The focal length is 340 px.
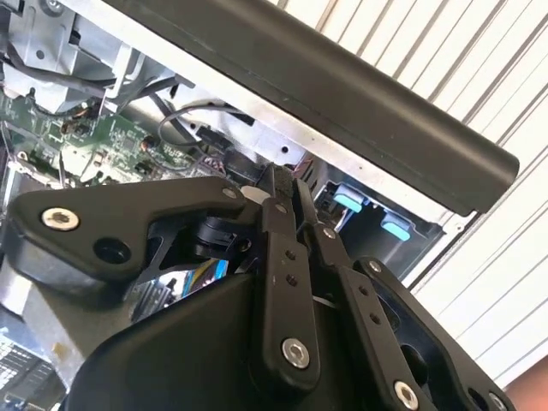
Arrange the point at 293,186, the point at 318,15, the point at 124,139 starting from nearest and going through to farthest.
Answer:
1. the point at 293,186
2. the point at 318,15
3. the point at 124,139

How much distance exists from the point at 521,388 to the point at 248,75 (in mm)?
547

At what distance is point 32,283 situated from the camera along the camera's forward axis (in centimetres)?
6.5

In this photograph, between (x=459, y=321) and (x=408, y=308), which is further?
(x=459, y=321)

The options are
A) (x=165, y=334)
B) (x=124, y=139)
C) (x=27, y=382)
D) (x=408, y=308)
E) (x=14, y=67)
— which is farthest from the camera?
(x=27, y=382)

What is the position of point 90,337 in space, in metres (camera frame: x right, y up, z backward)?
(-0.034, -0.025, -0.062)

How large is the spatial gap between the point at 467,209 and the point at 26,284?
0.180m

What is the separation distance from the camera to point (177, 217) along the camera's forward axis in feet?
0.303

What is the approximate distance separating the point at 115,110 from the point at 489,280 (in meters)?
0.401

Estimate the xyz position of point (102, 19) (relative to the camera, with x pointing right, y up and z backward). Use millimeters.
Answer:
(-81, 88, -159)

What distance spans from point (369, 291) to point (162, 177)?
298 mm

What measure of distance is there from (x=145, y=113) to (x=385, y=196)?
0.261 meters

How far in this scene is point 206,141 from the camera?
327 mm

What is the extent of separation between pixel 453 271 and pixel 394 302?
0.318 meters

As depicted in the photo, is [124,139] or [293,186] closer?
[293,186]

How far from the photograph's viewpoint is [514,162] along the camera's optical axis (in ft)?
0.540

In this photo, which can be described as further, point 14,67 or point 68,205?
point 14,67

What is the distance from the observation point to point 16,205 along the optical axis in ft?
0.218

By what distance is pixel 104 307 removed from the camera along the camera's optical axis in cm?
6.8

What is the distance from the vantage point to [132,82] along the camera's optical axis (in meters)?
0.195

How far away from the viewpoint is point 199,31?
0.156 metres

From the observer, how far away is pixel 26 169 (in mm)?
362

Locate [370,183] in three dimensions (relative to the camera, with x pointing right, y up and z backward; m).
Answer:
(0.050, 0.011, -0.173)
